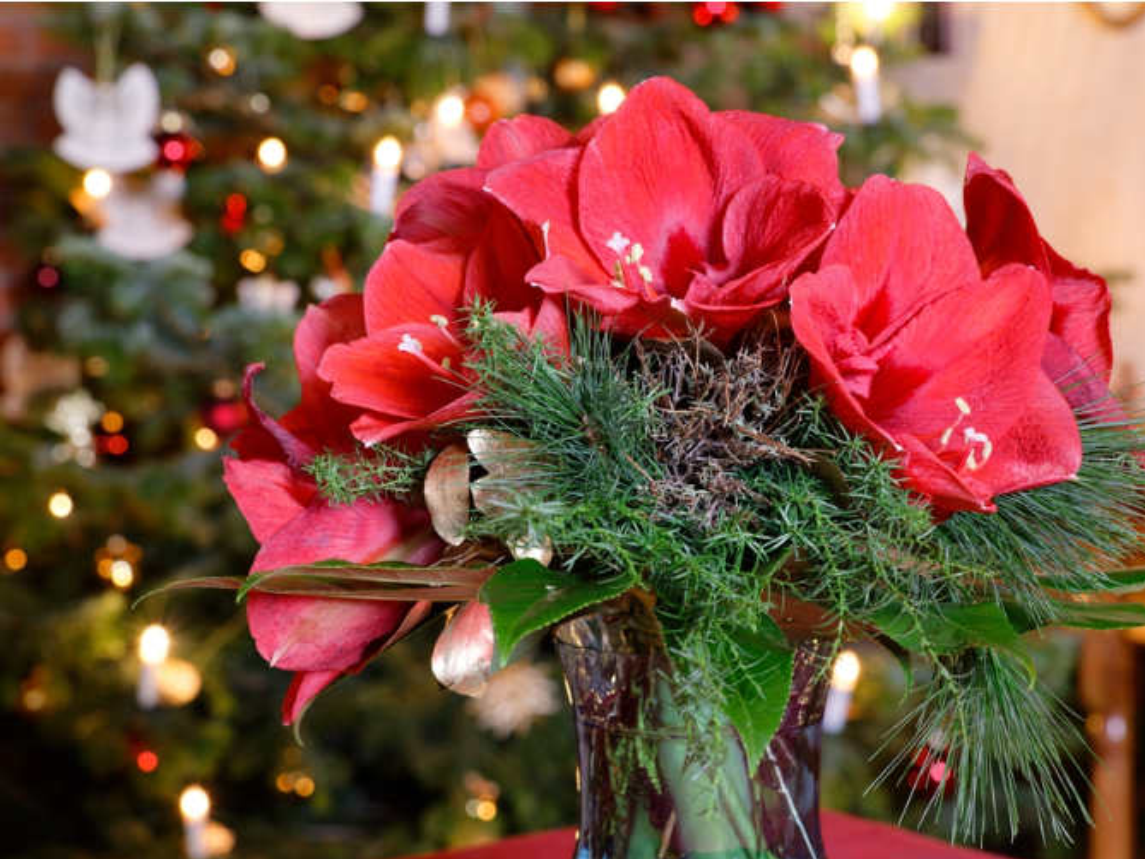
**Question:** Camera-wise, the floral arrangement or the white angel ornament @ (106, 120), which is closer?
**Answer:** The floral arrangement

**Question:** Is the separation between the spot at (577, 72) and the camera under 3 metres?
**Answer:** Yes

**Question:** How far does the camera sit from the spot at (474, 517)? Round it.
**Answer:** About 0.9 metres

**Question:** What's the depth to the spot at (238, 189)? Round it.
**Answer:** About 2.2 metres

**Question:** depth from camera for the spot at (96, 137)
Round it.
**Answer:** About 2.1 metres

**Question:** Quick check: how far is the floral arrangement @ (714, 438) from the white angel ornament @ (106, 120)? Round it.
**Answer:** About 1.4 metres

